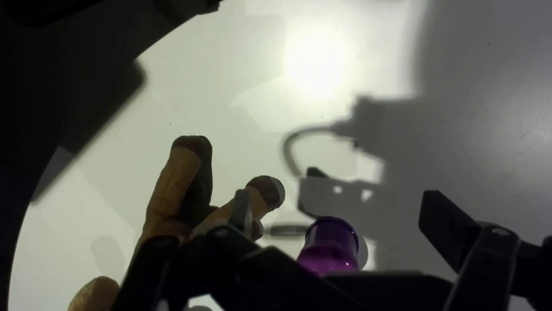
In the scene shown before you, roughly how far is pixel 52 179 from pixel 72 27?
0.163 m

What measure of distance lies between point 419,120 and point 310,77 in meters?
0.091

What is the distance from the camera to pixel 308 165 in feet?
0.895

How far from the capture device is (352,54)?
9.65 inches

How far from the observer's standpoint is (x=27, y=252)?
0.380 meters

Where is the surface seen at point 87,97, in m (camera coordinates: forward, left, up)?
(0.317, 0.190, 0.060)

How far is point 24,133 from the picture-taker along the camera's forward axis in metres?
0.346

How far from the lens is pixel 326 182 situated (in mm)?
271

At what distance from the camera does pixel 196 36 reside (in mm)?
276

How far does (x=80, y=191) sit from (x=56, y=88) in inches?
4.35

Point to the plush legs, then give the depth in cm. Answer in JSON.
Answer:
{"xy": [168, 190], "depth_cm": 25.2}

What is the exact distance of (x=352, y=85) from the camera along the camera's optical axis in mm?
250

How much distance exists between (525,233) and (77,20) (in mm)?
427

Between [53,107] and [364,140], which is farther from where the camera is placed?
[53,107]

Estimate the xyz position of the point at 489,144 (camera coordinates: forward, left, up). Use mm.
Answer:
(233, -157, 9)

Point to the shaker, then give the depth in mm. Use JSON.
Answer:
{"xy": [332, 246], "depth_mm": 230}

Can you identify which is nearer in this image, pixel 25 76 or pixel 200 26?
pixel 200 26

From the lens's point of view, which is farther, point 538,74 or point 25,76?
point 25,76

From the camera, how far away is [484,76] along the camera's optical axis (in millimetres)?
225
